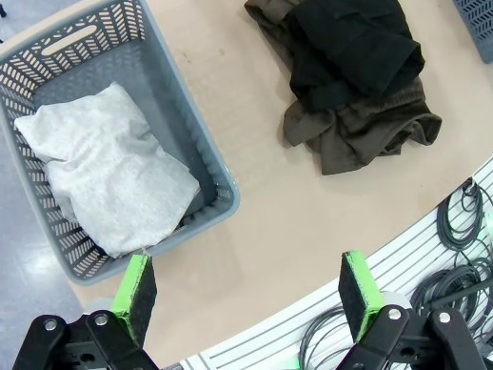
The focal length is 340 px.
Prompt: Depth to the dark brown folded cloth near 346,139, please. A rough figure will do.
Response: 51 centimetres.

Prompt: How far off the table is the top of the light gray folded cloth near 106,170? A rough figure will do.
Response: 13 centimetres.

